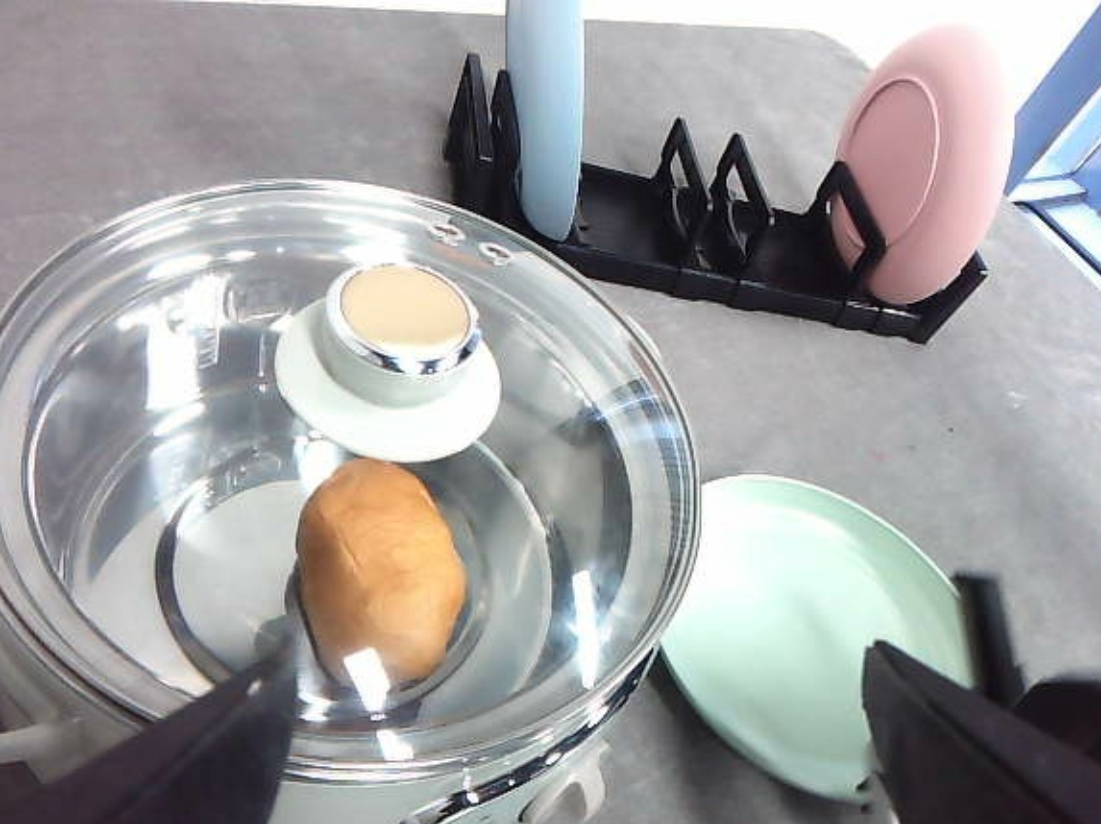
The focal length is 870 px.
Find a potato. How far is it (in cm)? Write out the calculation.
Pixel: (383, 575)
Opposite edges: (301, 577), (461, 563)
Span in the image = √((461 - 301)² + (577 - 563)²) = 161 px
True span ≈ 6.0 cm
Depth = focal length × true span / span in the image = 870 × 6.0 / 161 = 32.4 cm
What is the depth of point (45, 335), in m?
0.292
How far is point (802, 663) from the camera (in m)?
0.493
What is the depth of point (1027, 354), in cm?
79.7
